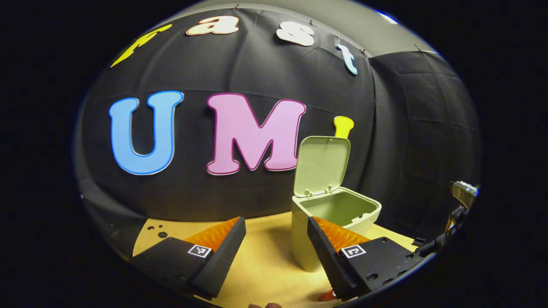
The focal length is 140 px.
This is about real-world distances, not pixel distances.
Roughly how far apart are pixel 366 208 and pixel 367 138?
622 millimetres

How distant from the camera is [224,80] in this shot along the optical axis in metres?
0.336

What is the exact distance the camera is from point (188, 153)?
35.9cm

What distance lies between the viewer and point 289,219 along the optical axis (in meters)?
0.621

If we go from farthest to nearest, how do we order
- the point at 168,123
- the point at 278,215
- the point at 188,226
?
the point at 278,215, the point at 188,226, the point at 168,123

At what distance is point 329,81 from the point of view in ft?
1.703

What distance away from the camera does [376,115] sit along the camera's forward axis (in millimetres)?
732

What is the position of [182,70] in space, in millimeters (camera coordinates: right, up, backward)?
(-288, 307, -263)

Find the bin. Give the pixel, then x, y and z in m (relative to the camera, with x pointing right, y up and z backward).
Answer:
[305,239], at (0.077, -0.240, -0.288)

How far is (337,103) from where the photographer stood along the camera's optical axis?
564 millimetres

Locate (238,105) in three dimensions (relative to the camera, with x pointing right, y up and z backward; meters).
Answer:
(-0.113, 0.181, -0.384)

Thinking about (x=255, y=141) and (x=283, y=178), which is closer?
(x=255, y=141)

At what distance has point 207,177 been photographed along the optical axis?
16.37 inches

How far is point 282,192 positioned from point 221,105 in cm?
44.1

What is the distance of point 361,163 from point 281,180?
22.89 inches

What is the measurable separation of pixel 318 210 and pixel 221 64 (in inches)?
25.13

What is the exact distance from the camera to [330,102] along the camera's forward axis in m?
0.543

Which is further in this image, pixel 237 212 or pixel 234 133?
pixel 237 212
